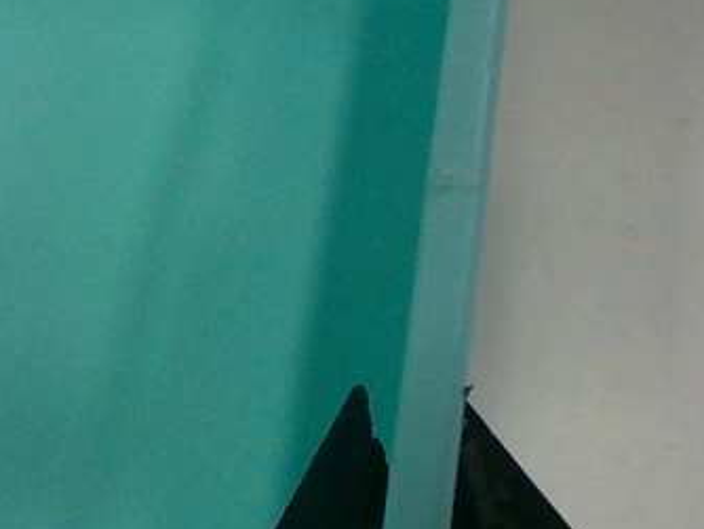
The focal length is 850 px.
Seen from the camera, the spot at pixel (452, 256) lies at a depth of 8.0 cm.
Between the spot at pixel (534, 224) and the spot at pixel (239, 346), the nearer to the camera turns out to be the spot at pixel (239, 346).
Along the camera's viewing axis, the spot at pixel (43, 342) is 16.3 cm out.
